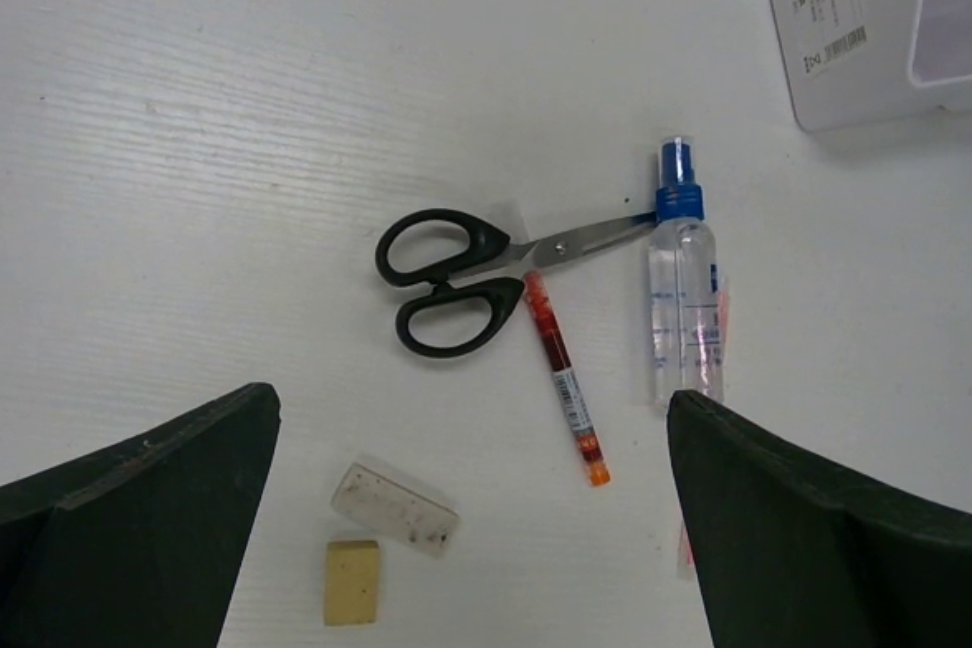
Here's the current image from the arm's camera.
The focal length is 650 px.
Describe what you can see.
Between my two dark gripper jaws is a white surface with black-handled scissors, a red tube with an orange tip, a clear spray bottle with a blue top, a whitish block and a yellowish block, with part of a pale plastic container in the top right corner.

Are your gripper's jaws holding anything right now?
No, nothing is between them.

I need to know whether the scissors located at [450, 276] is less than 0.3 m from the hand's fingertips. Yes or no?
Yes

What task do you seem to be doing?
I seem to be reaching over a tabletop to pick up or tidy small items, though which one I'm after isn't clear.

